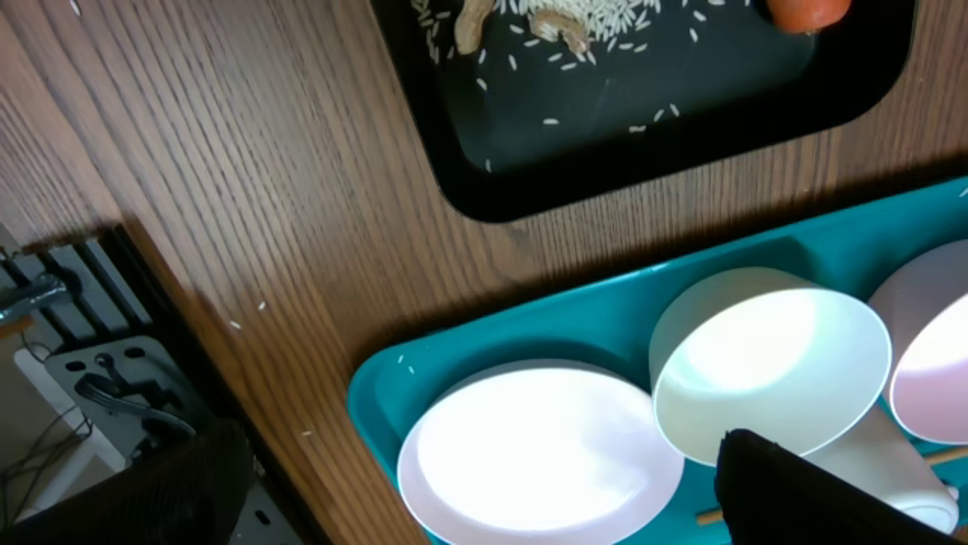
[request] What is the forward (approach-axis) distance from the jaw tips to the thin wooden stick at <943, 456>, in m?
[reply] 0.178 m
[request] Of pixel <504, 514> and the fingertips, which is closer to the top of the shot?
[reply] The fingertips
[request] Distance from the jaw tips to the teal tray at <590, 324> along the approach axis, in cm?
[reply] 17.6 cm
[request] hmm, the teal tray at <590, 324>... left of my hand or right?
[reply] Right
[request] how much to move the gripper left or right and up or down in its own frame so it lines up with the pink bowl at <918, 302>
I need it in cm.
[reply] 21.7 cm to the right, 4.7 cm down
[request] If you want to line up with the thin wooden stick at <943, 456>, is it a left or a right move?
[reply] Right
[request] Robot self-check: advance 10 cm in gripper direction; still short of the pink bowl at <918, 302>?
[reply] Yes
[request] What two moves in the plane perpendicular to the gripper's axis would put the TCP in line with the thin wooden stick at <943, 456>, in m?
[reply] 0.318 m to the right, 0.190 m down
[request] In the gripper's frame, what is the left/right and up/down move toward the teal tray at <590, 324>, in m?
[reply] 0.062 m to the right, 0.082 m down
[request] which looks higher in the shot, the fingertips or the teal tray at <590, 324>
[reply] The teal tray at <590, 324>
